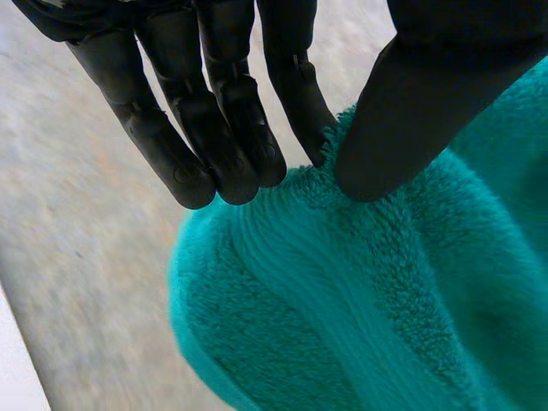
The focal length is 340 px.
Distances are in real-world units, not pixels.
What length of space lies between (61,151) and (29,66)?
179 mm

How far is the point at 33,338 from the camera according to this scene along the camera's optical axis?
53.0 cm

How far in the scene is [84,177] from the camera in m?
0.588

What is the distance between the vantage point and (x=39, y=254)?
1.829ft

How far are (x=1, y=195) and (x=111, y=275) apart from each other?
23.8 cm

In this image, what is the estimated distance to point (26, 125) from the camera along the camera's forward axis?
1.961 ft

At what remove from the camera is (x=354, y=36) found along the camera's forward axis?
62.1 centimetres

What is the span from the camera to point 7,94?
60.5cm

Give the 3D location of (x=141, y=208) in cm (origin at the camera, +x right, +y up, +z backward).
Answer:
(-23.0, 0.0, -58.1)

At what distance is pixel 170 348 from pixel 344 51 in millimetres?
595

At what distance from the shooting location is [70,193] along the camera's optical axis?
1.905ft

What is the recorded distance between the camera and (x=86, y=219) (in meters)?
0.574

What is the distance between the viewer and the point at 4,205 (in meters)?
0.568

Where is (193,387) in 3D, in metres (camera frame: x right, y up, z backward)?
(-0.127, -0.282, -0.526)

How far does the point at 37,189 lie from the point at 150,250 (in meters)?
0.227

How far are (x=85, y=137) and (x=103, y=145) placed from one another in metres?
0.036

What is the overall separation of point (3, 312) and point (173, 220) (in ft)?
0.975

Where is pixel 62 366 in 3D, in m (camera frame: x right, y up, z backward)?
(-0.333, -0.247, -0.521)
